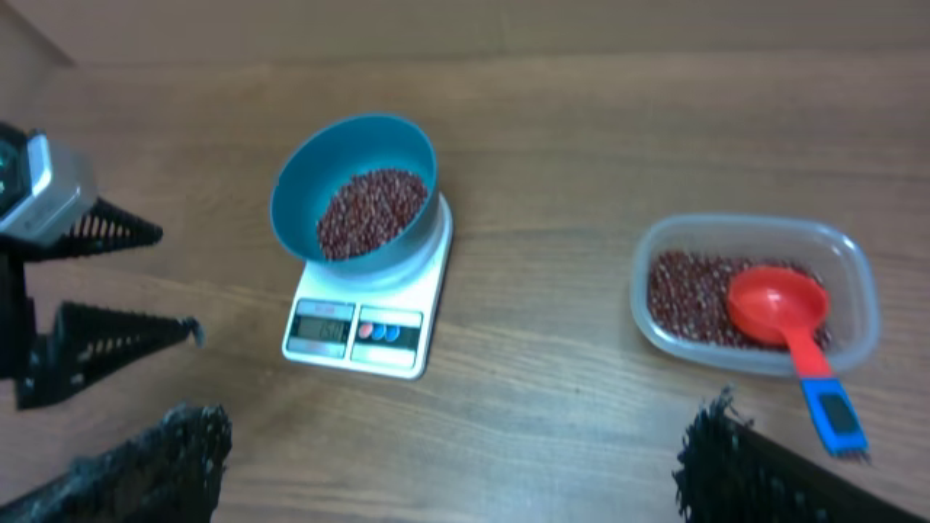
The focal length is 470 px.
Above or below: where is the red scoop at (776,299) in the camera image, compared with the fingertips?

The red scoop at (776,299) appears above the fingertips in the camera image.

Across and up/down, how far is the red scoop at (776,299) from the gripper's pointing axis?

In gripper coordinates, pointing the fingers straight at the red scoop at (776,299) calls for a shift of 246 millimeters to the right and 110 millimeters down.

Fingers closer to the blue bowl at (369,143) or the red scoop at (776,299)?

That would be the red scoop.

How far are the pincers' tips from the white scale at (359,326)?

It measures 388 millimeters.

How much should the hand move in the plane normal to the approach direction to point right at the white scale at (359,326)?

It's 103 millimeters to the left and 183 millimeters down in the gripper's frame.

